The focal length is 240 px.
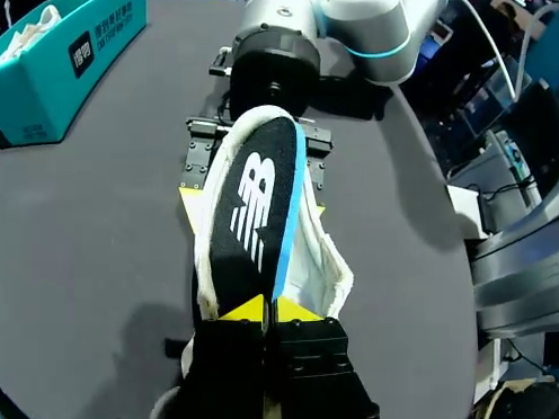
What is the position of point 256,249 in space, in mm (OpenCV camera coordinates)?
(-11, 20, 117)

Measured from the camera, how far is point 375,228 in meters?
0.271

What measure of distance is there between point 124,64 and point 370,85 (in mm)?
478

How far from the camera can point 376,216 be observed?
27.8cm

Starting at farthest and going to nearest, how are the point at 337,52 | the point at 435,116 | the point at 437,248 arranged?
the point at 435,116 > the point at 337,52 > the point at 437,248

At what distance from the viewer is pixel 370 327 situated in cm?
21.6

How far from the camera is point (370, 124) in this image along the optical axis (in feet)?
1.174

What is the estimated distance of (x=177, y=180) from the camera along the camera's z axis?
0.232 meters

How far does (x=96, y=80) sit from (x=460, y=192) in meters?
1.114

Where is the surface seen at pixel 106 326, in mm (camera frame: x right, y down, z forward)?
(-155, 104, 153)

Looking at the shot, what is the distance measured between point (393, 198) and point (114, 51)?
51.6 cm

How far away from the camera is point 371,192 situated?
0.960 ft

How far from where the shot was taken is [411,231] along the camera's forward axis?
0.285m

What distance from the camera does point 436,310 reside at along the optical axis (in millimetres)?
243

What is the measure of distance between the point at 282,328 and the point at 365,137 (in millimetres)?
325

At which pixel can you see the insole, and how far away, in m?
[256,205], 0.124 m

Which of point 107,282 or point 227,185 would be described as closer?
point 227,185

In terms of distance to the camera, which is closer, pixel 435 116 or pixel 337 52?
pixel 337 52
